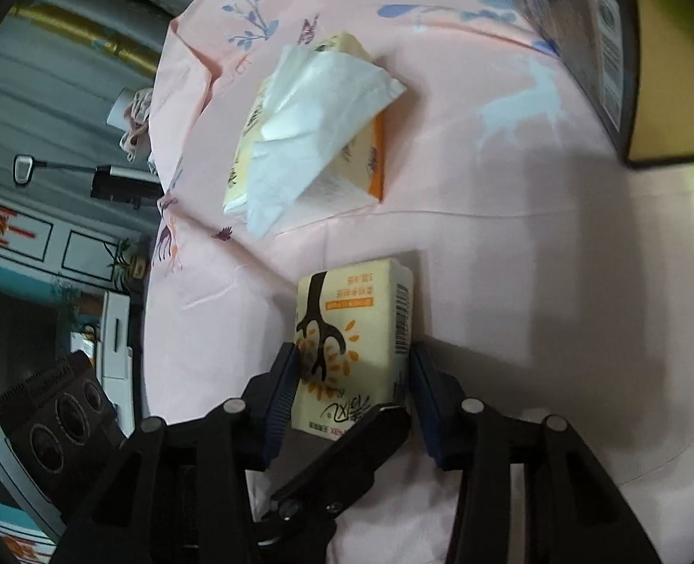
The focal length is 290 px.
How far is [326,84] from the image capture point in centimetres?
12.0

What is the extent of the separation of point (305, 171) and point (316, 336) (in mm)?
68

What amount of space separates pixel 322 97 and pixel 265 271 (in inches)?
4.86

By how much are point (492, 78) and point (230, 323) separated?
248mm

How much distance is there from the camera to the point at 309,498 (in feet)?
0.22

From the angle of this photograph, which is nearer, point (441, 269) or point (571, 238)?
point (571, 238)

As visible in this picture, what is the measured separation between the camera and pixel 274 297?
7.36 inches

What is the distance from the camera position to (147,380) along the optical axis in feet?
1.13

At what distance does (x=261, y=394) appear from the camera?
3.32 inches

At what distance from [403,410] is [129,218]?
2.31 metres

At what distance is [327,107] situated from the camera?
11.3cm

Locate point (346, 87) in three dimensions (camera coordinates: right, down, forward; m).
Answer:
(-0.001, -0.092, 0.117)

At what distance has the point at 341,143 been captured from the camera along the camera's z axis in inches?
4.50

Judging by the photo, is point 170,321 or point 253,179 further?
point 170,321

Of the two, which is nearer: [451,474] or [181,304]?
[451,474]

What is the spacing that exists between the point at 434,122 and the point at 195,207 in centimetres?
30.3

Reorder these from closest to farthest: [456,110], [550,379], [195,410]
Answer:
[550,379], [456,110], [195,410]

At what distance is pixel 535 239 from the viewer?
0.10 metres

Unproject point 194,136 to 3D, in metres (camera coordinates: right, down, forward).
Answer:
(-0.284, -0.266, 0.439)

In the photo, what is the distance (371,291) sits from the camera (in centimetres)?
11.0

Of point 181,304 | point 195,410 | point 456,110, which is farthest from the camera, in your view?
point 181,304

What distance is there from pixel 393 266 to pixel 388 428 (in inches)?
2.32

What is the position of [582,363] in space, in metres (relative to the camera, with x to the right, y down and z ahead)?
(0.085, 0.030, 0.077)
